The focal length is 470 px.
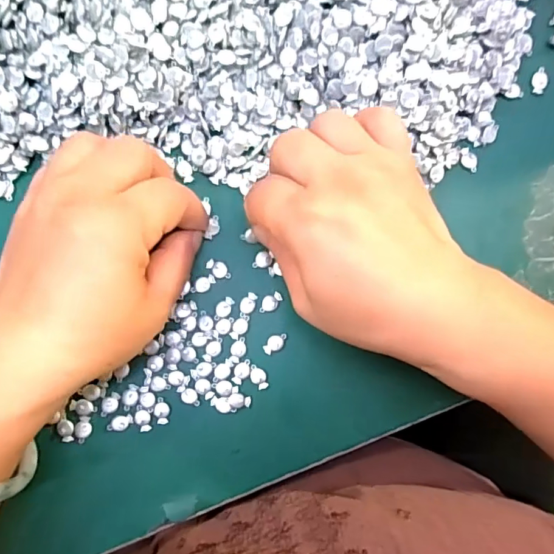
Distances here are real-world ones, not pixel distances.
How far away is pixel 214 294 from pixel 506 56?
205 millimetres

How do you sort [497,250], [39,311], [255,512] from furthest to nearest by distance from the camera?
[497,250], [255,512], [39,311]

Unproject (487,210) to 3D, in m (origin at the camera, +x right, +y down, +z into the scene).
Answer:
(0.118, -0.035, 0.273)

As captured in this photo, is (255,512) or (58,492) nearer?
(255,512)

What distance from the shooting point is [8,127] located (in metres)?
0.251

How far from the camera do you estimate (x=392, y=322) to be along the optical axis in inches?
7.64

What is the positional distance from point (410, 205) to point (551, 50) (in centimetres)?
15.7

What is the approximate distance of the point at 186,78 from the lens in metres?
0.259

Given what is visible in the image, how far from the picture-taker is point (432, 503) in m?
0.188

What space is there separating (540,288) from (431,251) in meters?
0.112

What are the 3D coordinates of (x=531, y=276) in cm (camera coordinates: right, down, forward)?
(14.4, 0.1, 26.8)

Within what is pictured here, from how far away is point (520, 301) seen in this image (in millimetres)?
203

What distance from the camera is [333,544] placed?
17.0 cm

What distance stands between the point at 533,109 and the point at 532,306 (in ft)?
0.437

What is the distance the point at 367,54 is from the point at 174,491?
0.806 ft

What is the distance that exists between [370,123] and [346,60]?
47 mm

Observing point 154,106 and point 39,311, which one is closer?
point 39,311

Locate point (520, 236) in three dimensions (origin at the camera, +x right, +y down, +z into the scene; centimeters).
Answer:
(13.7, -2.1, 27.1)

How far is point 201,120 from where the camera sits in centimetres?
26.5

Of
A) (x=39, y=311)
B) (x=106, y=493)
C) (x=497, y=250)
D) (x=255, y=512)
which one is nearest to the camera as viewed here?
(x=39, y=311)

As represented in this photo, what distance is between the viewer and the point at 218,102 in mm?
262

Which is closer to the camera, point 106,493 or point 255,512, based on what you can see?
point 255,512

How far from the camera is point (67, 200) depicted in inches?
7.50
